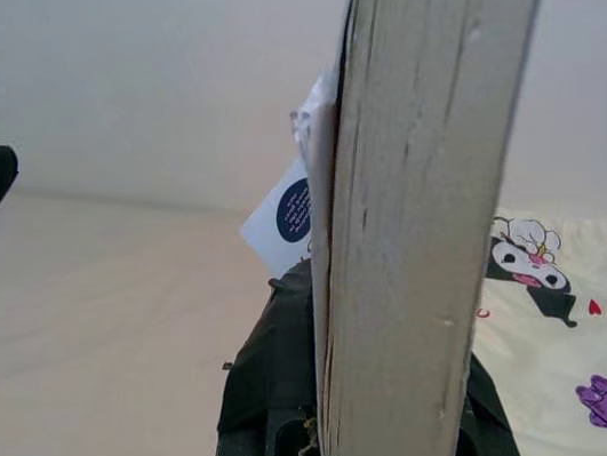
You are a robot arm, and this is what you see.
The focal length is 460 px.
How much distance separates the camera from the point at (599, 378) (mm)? Approximately 552 mm.
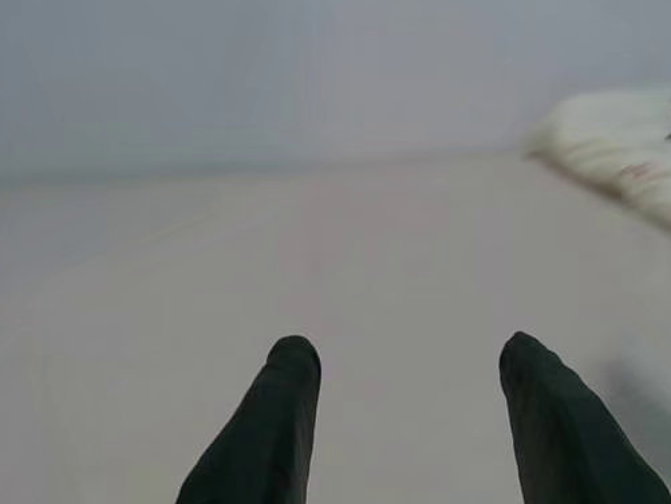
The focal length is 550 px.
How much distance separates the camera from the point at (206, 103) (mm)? Approximately 818 mm.
